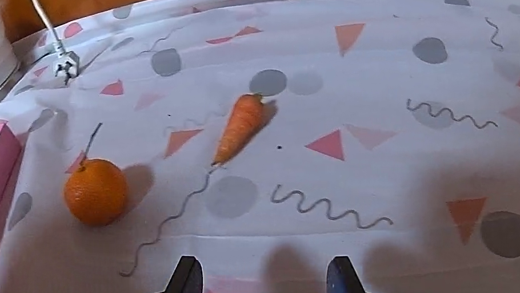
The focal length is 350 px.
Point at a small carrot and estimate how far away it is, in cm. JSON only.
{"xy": [247, 115], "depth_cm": 23.4}
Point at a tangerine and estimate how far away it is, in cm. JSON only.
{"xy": [95, 193], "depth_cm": 18.8}
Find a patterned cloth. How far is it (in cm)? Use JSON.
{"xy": [511, 162], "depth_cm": 18.3}
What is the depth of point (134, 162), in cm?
24.1
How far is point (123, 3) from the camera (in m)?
0.44
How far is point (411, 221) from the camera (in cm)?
17.2
